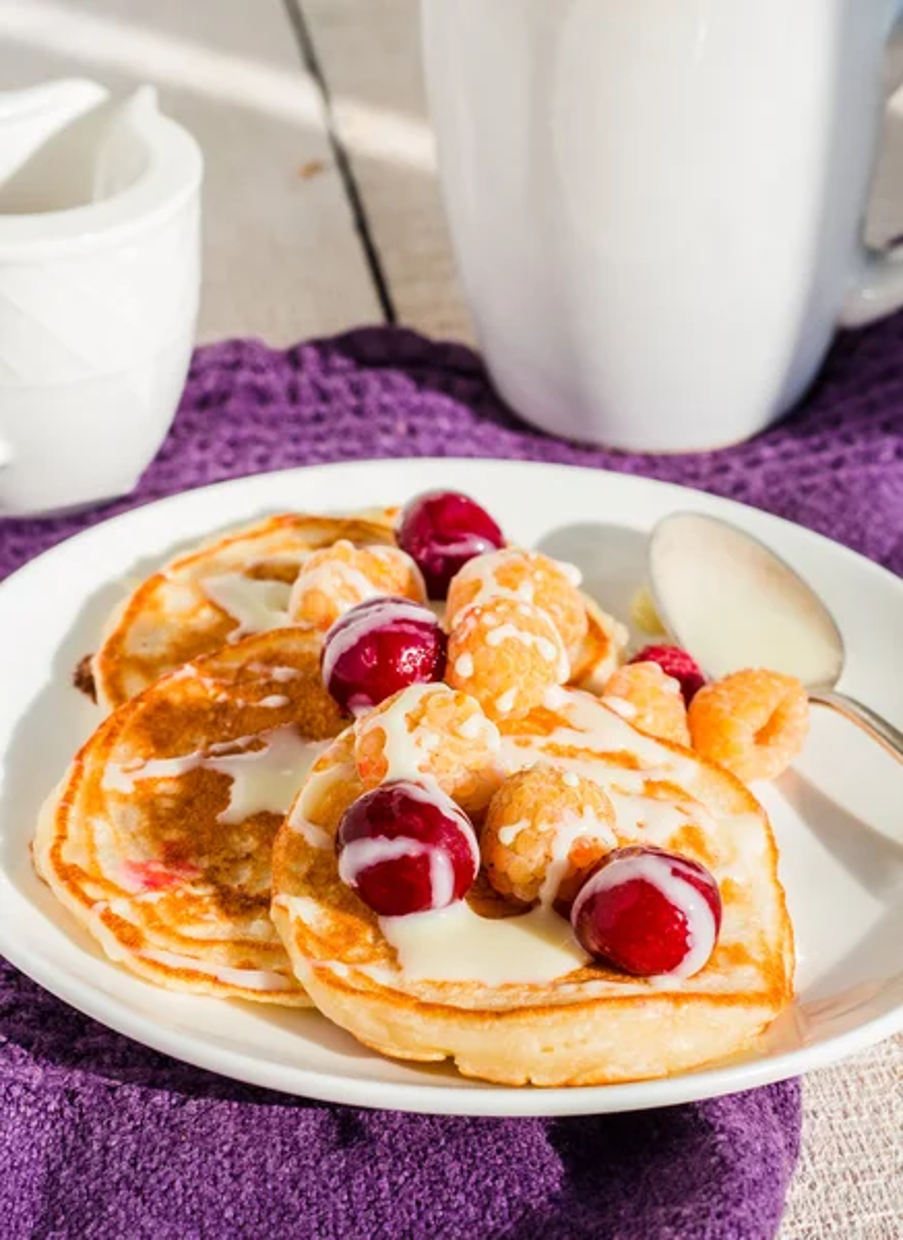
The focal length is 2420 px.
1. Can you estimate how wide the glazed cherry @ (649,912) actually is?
Something like 2.1cm.
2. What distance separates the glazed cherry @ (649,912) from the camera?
Maybe 34.8cm.
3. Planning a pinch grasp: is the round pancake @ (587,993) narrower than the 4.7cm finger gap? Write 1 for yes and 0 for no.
0
